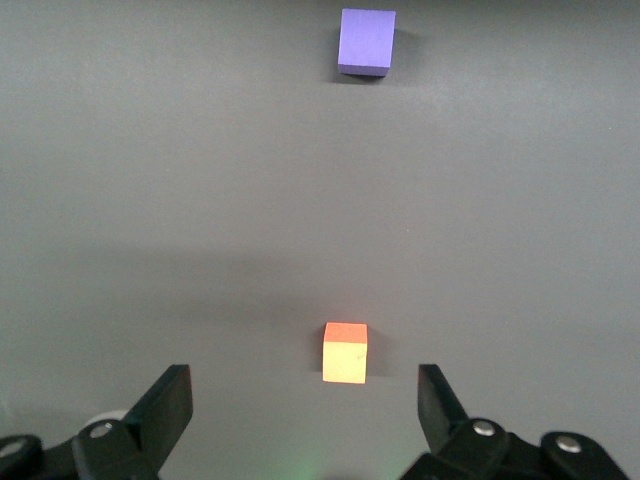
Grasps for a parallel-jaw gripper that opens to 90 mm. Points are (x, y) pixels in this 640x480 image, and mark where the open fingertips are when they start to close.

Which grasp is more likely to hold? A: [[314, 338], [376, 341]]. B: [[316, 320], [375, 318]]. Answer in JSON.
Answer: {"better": "A", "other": "misses"}

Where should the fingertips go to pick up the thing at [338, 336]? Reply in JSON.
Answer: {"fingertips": [[317, 350], [372, 352]]}

